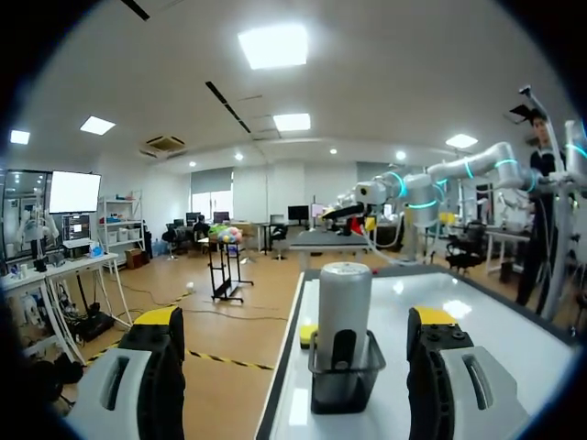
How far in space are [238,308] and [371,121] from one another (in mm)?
3540

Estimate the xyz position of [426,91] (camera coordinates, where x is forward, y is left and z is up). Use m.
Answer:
(1.695, -1.719, 1.827)

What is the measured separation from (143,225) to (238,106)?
3667 millimetres

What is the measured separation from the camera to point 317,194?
519.1 cm

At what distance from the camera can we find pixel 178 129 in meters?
2.68

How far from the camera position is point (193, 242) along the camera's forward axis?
15.397 ft

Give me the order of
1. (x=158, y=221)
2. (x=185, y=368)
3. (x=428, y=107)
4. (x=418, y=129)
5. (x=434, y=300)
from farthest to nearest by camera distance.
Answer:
(x=158, y=221)
(x=418, y=129)
(x=428, y=107)
(x=185, y=368)
(x=434, y=300)

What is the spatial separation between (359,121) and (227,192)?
12.674 ft

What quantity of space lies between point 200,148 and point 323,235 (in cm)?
351.2

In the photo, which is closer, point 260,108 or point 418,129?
point 260,108

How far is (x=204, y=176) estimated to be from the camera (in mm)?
5077

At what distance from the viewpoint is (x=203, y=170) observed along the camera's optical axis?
5.08 metres

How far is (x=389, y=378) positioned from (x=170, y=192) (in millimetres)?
6014

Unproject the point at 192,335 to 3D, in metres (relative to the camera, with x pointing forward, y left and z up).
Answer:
(1.334, 0.938, -0.968)

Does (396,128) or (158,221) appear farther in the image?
(158,221)

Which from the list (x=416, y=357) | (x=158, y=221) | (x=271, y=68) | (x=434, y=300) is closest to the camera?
(x=416, y=357)

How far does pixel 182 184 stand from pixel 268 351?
5.59m

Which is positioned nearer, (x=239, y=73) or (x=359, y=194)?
(x=359, y=194)

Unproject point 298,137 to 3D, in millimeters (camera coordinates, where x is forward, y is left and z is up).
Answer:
(3771, -9, 1885)

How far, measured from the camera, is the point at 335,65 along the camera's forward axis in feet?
5.19

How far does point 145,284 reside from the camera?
2.26 m

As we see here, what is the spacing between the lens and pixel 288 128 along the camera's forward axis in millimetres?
3255

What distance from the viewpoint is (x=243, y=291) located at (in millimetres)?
2495
